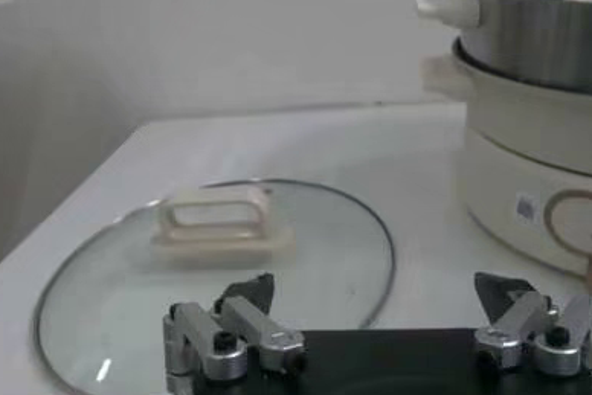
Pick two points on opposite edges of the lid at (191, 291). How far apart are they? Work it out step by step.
Actual span ~ 28.3 cm
Edges: (40, 355), (377, 215)
Span in pixels = sqrt((377 - 40)**2 + (355 - 215)**2) = 365 px
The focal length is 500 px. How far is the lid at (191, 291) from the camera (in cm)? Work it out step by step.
Distance = focal length * actual span / span in pixels = 500 * 28.3 / 365 = 38.8 cm
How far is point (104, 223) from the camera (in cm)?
49.5
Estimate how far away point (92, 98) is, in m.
0.754
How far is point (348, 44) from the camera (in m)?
0.714
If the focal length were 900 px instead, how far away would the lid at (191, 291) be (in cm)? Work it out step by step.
Distance = focal length * actual span / span in pixels = 900 * 28.3 / 365 = 69.8 cm
